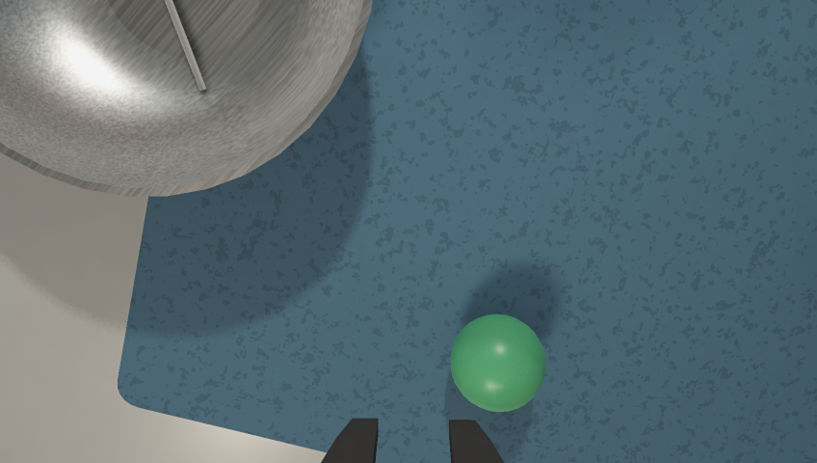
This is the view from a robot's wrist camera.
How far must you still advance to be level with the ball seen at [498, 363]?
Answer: 0.083 meters.
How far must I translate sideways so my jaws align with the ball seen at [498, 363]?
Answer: Right by 0.035 meters.
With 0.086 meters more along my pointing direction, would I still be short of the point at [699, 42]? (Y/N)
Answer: Y.
